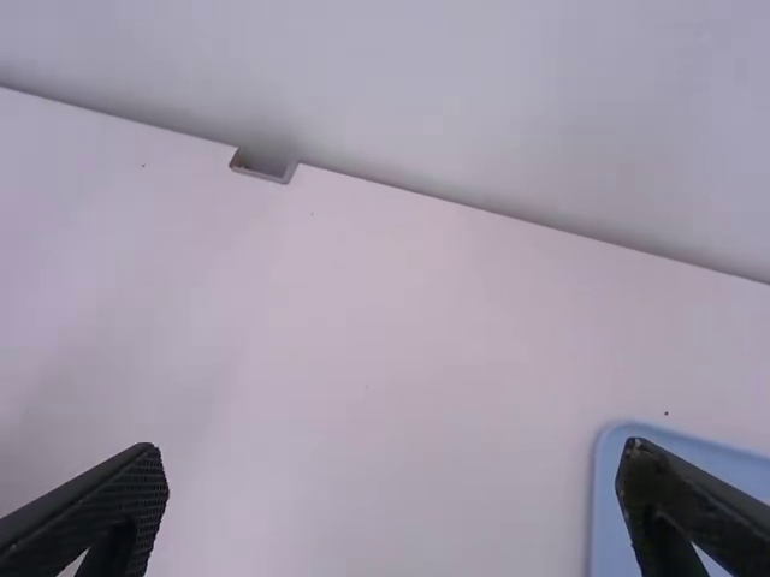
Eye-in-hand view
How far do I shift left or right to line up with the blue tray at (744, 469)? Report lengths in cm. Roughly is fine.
28 to the right
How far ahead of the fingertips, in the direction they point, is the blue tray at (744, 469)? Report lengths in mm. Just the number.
205
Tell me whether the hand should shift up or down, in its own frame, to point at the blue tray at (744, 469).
down
